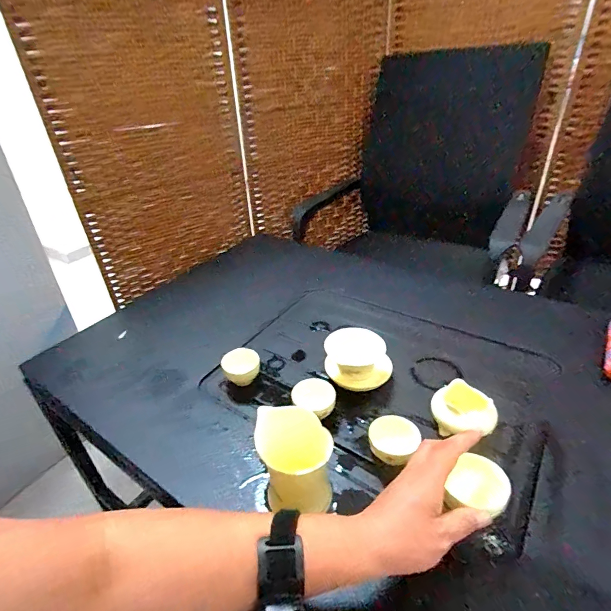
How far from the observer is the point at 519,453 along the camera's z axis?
19.83 inches

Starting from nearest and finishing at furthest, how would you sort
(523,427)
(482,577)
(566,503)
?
(482,577)
(566,503)
(523,427)

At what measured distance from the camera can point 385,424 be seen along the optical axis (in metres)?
0.50

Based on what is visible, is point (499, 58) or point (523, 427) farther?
point (499, 58)

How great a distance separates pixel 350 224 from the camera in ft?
4.70

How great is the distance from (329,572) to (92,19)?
1084mm

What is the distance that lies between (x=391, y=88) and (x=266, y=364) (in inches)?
39.14

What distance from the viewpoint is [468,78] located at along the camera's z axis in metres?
1.12

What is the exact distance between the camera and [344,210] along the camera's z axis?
137.3 centimetres

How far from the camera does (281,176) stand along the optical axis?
49.16 inches

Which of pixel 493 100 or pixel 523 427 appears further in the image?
pixel 493 100

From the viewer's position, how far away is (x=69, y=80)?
0.89m

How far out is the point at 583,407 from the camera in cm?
57.3

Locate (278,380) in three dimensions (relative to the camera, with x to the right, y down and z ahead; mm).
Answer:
(-46, 123, 626)

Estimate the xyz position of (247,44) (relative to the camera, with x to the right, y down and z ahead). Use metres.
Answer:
(-0.156, -0.684, 1.002)

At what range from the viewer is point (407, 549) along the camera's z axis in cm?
31.5

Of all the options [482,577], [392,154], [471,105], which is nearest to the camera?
[482,577]

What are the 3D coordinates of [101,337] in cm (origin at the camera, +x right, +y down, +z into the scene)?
(-41.7, 6.6, 75.8)

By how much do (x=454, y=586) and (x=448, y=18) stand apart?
4.192 feet

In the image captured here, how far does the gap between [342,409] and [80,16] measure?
37.47 inches

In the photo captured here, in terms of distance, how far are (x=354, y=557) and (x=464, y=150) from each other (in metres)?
1.24

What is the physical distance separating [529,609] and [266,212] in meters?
1.15
